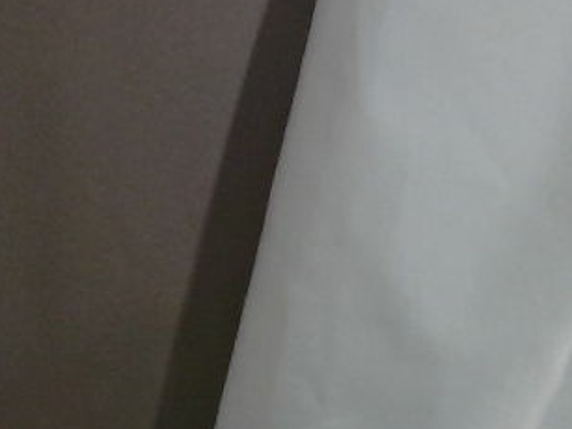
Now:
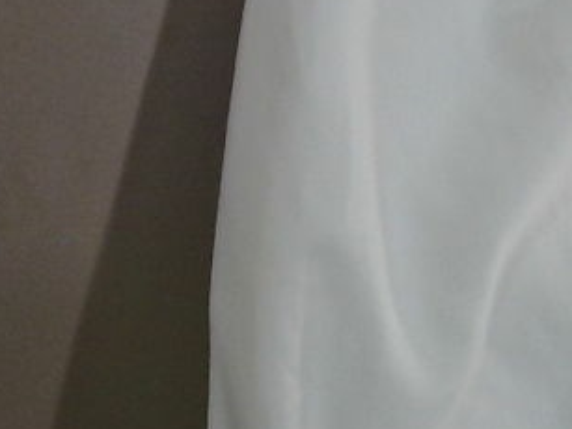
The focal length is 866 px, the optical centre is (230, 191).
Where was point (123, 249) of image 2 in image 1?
[216, 290]
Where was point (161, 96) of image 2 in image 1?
[254, 132]
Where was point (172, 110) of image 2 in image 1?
[265, 147]
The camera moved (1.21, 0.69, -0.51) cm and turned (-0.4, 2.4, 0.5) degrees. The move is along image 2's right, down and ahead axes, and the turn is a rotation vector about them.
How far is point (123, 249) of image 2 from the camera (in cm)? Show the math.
Match in image 1: (216, 290)
Lens distortion: small
Without the rotation = (216, 290) rotated by (0.4, -2.4, -0.5) degrees = (181, 284)
Disparity in x = 181 - 123 = 58 px
Pixels from centre = 181 - 230 = -49 px
Depth = (focal length · move right - pixels from centre · move ahead) / disparity = (866 · 1.21 - (-49) · (-0.51)) / 58 = (1047.86 - 24.99) / 58 = 1022.87 / 58 = 17.6 cm
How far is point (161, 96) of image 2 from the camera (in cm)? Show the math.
Match in image 1: (254, 132)
Lens distortion: small
Without the rotation = (254, 132) rotated by (0.4, -2.4, -0.5) degrees = (217, 126)
Disparity in x = 217 - 161 = 56 px
Pixels from centre = 217 - 230 = -13 px
Depth = (focal length · move right - pixels from centre · move ahead) / disparity = (866 · 1.21 - (-13) · (-0.51)) / 56 = (1047.86 - 6.63) / 56 = 1041.23 / 56 = 18.6 cm
